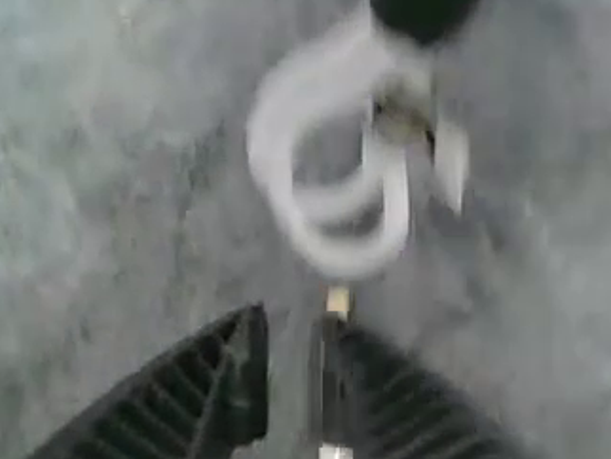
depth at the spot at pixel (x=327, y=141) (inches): 9
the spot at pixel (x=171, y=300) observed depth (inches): 9
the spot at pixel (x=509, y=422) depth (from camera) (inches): 9
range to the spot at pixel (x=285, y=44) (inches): 10
